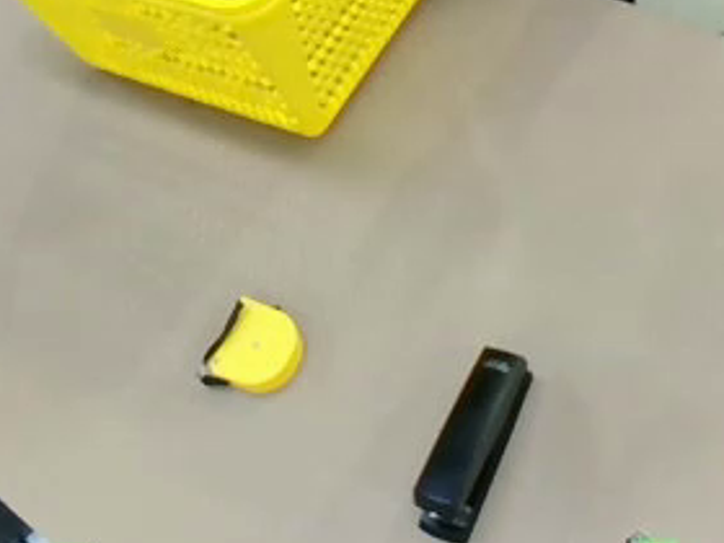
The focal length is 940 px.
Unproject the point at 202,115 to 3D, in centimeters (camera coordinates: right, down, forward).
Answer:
(-13.5, -13.3, 78.0)

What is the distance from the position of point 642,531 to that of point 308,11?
397mm

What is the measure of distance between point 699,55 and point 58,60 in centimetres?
58.9

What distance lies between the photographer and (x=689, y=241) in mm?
612

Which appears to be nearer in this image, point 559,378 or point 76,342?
point 559,378

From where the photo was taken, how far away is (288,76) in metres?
0.65

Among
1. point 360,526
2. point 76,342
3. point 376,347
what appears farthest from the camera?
point 76,342

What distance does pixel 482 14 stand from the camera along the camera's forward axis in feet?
2.48

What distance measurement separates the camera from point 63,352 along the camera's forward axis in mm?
695

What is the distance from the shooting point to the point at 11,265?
751 mm

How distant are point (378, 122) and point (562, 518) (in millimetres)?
339

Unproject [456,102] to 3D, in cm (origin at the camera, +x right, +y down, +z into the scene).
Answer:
(7.4, -13.2, 71.9)

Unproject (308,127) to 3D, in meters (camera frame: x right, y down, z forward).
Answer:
(-0.040, -0.110, 0.710)

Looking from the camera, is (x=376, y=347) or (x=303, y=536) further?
(x=376, y=347)

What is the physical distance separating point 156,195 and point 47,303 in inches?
4.90

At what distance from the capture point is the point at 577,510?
1.786ft

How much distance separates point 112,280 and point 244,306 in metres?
0.14

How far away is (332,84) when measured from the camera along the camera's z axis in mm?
697

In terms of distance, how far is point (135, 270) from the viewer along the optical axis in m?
0.71

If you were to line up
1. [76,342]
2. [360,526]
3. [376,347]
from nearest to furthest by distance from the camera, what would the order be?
[360,526], [376,347], [76,342]

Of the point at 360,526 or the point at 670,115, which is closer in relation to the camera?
the point at 360,526

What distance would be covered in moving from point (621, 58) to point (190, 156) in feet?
1.17

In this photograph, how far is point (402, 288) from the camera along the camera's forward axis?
651 millimetres
